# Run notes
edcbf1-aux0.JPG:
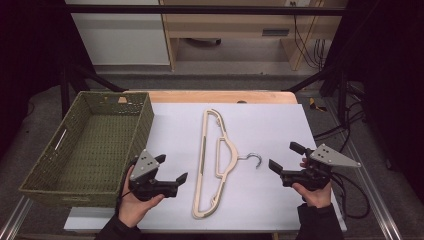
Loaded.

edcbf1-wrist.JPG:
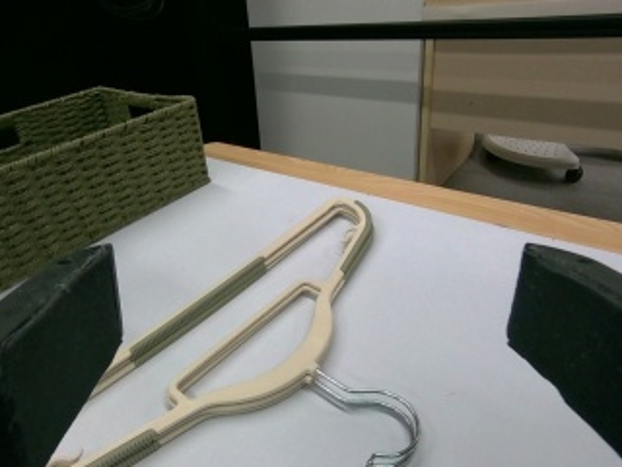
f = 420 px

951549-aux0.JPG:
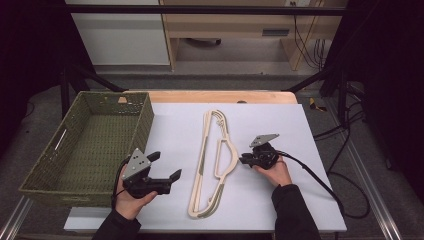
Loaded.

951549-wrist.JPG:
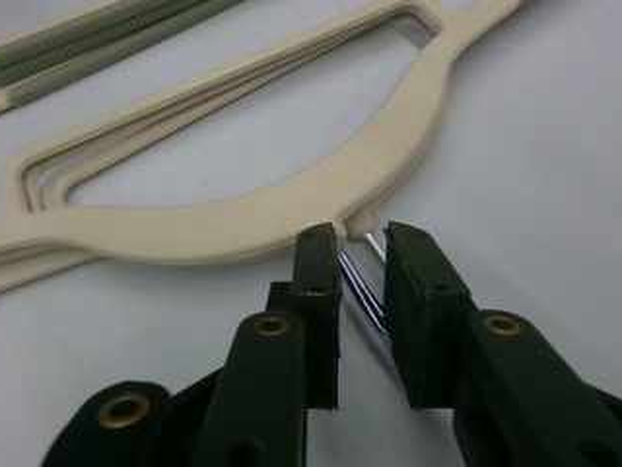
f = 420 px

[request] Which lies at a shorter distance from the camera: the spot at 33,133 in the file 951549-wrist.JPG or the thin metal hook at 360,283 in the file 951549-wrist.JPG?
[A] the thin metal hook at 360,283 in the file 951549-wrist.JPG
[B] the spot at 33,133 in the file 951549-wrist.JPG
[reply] A
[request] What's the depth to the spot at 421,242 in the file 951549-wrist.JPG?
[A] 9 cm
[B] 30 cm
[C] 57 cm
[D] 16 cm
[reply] A
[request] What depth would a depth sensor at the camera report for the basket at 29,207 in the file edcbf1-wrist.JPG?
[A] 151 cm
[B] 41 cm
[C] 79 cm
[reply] B
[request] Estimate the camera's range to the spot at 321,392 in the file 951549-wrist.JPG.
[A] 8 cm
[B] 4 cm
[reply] A
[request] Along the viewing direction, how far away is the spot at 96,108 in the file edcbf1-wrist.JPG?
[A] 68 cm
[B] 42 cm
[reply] A
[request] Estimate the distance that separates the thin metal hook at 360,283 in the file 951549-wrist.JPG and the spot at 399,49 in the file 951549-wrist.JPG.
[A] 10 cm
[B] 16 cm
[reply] A
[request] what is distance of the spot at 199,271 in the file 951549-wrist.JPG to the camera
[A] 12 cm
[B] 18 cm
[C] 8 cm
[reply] A
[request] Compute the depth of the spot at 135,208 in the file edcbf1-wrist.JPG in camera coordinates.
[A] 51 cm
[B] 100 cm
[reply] A
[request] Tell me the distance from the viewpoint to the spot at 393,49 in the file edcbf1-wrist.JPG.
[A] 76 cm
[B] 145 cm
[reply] B
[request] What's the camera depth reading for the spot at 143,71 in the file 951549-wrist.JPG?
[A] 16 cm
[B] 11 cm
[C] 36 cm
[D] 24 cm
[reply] A
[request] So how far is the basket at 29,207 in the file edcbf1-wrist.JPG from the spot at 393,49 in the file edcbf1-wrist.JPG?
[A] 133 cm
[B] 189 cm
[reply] A
